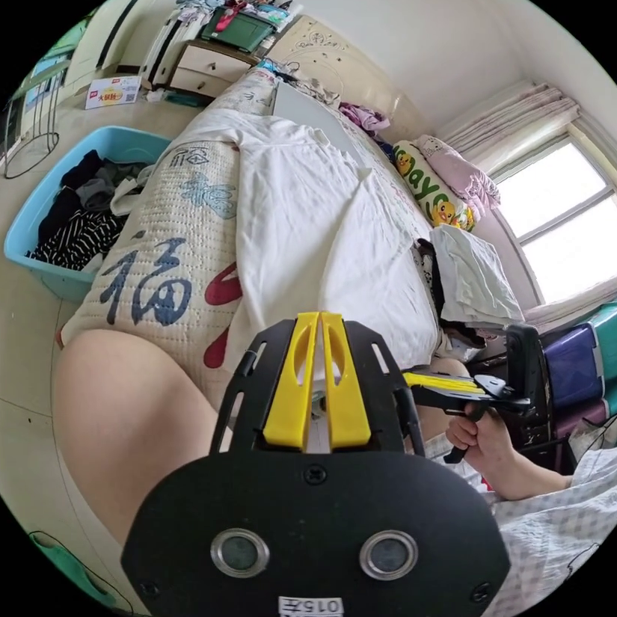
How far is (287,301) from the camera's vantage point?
252 mm

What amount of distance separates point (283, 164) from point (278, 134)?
17.4 cm

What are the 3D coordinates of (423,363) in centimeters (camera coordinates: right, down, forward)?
(32.6, 15.8, 52.8)

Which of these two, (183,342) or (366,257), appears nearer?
(183,342)

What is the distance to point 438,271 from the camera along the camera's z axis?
70.6cm

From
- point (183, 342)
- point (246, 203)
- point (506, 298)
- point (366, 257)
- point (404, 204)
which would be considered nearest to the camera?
point (183, 342)

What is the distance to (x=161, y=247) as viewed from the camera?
19.8cm

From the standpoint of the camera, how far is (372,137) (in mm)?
1653

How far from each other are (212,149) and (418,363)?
2.276 ft

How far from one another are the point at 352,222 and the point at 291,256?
0.25 m

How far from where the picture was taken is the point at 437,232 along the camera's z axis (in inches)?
28.45

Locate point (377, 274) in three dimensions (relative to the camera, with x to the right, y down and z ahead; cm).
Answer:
(14.8, -7.3, 43.4)

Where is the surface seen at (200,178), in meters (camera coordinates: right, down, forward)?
(-0.172, -0.203, 0.269)

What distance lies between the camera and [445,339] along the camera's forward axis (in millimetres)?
624

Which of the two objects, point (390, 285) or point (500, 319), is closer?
point (390, 285)

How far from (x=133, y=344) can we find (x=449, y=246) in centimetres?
91.2

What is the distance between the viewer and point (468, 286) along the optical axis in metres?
0.60

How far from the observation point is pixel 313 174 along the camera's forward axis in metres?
0.45

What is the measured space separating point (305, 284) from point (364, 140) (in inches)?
68.14

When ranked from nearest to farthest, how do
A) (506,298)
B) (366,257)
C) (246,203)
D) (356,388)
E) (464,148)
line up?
(356,388)
(246,203)
(366,257)
(506,298)
(464,148)

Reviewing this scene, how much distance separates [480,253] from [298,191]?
0.75 metres

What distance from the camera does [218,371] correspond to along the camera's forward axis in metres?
0.20

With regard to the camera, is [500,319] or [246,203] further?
[500,319]
